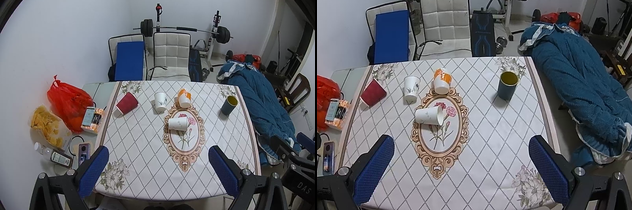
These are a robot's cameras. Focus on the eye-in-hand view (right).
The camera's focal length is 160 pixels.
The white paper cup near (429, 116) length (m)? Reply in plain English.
In the real world, the longest dimension of the white paper cup near (429, 116) is about 0.111 metres.
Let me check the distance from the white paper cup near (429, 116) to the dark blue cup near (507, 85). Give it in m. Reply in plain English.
The direct distance between the white paper cup near (429, 116) and the dark blue cup near (507, 85) works out to 0.291 metres.
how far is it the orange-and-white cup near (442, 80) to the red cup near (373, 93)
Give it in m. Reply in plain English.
Measured in 3D, the distance from the orange-and-white cup near (442, 80) to the red cup near (373, 93) is 0.296 metres.
